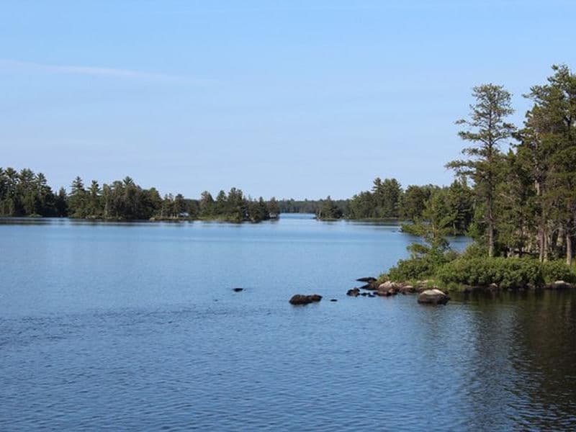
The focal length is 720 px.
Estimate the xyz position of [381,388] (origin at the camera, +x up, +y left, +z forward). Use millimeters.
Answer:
(-9429, -5098, 39344)

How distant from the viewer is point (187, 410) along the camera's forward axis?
3516cm

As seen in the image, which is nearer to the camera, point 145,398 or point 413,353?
point 145,398

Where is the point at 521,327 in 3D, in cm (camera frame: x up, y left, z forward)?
(-885, -1846, 5684)

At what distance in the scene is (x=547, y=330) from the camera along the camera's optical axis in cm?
5550

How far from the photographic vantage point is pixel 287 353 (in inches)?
1877

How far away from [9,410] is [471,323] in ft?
123

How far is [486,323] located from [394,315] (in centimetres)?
842

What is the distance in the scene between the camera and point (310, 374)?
4206cm

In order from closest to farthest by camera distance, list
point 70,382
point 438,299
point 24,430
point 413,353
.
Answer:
1. point 24,430
2. point 70,382
3. point 413,353
4. point 438,299

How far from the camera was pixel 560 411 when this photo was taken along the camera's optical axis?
35438mm

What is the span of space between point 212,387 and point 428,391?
11.8m

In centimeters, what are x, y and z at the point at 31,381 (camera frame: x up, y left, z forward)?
(-919, 1421, 3984)

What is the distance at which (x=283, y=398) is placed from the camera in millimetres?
37281

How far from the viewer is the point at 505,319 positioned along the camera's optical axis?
6097cm

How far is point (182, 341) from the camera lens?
51.5 meters

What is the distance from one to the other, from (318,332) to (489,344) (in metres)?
12.9

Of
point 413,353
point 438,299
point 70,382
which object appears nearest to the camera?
point 70,382

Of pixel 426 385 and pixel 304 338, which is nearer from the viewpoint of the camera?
pixel 426 385

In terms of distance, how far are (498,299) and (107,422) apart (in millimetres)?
49916

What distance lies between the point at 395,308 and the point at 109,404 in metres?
37.5

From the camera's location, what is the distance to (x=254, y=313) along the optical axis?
65125 millimetres

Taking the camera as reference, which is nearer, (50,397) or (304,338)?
(50,397)
